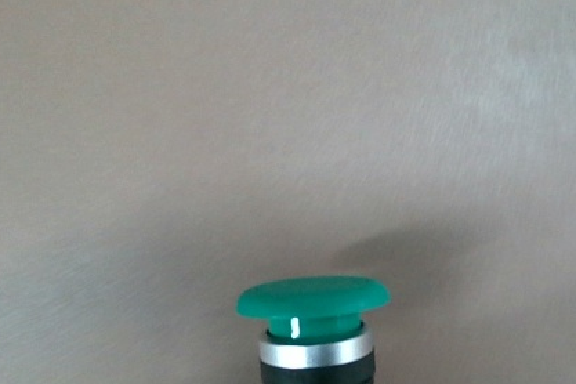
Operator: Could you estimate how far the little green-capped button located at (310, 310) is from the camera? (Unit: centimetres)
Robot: 13.1
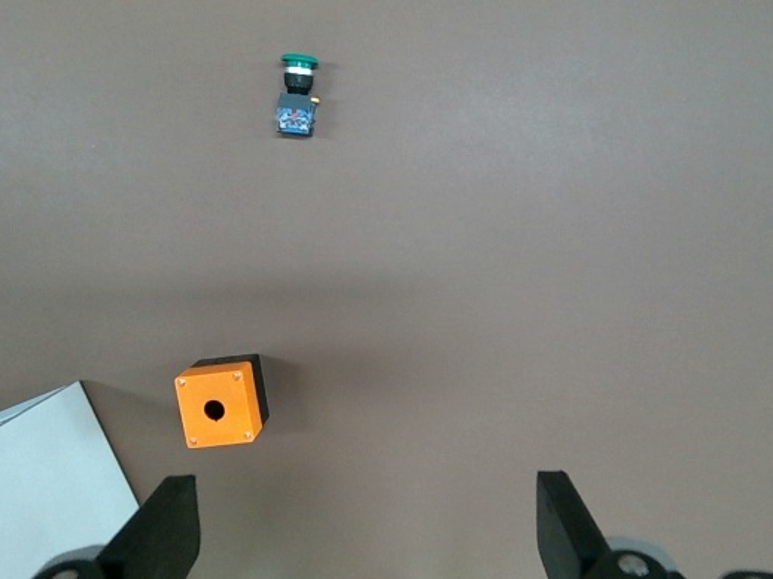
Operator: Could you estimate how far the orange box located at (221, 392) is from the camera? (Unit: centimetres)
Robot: 59.2
